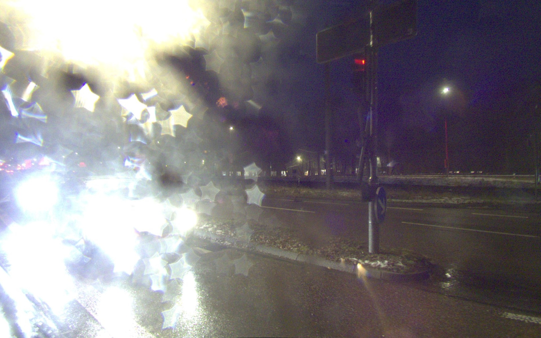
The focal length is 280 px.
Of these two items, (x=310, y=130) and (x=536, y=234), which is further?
(x=310, y=130)

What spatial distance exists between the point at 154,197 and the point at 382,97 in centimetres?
499

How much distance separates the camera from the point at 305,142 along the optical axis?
65247 millimetres

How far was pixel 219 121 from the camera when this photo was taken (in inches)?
3105

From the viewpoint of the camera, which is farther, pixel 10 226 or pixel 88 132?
pixel 88 132

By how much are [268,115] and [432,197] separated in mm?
54683

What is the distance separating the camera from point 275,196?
1627cm

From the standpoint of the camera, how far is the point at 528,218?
850 centimetres

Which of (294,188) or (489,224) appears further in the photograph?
(294,188)

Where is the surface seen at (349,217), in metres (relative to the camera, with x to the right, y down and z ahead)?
(2.74, 1.57, 9.30)

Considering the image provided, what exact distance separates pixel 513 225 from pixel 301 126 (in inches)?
2242

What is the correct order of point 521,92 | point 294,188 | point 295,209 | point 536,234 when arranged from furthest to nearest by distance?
point 521,92 → point 294,188 → point 295,209 → point 536,234

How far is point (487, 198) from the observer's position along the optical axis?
12.4 meters

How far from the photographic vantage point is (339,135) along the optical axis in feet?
167

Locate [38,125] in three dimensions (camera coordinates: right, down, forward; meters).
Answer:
(-21.98, -4.00, 27.12)

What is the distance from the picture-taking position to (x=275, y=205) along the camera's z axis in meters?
12.9

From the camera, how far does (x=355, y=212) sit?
1045 cm

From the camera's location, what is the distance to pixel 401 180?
2668cm

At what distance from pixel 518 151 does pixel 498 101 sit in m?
8.69

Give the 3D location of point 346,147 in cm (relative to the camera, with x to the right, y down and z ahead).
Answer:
(1760, -449, 6178)

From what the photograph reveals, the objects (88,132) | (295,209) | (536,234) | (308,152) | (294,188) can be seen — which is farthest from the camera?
(308,152)

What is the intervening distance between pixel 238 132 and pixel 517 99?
51564 mm

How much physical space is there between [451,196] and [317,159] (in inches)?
1715
